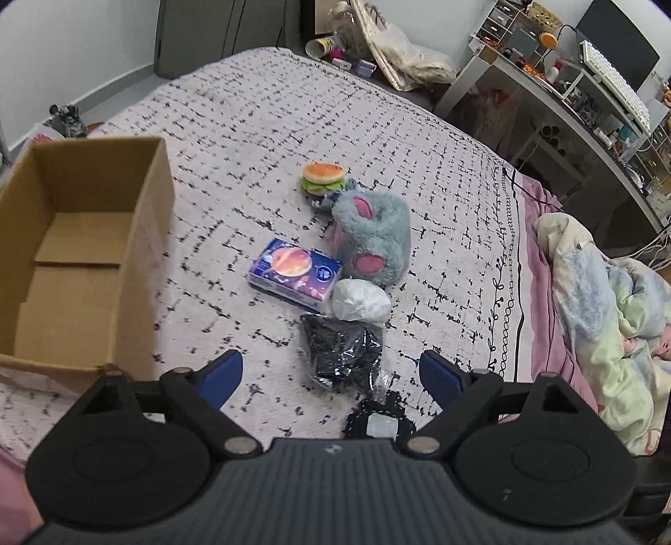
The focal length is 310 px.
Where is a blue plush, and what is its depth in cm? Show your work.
Pixel: (371, 229)
Edge pixels: (332, 238), (410, 238)
Span in the image = 410 − 332 = 78 px
Physical span ≈ 7.0 cm
Depth = focal length × physical span ÷ span in the image = 310 × 7.0 ÷ 78 = 27.8 cm
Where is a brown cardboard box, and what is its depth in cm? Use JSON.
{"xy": [87, 208], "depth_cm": 24.0}
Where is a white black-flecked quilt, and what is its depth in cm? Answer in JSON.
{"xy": [241, 123], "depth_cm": 38.9}
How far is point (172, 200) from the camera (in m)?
0.258
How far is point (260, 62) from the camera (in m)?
0.520
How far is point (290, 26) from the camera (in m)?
0.620
